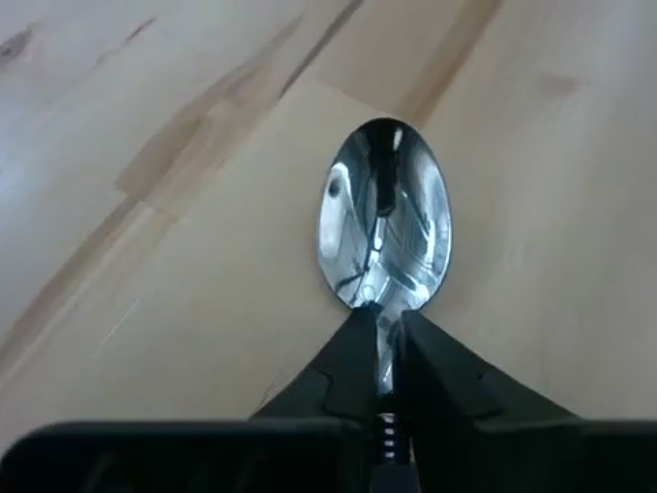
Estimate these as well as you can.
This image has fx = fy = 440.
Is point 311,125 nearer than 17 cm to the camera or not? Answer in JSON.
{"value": true}
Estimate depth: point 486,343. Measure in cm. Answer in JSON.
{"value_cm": 9.1}
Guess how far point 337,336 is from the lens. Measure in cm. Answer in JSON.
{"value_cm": 8.6}
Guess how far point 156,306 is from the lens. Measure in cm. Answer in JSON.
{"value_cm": 9.5}
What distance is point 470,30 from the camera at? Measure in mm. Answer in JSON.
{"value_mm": 120}
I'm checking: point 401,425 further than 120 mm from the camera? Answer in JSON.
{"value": false}
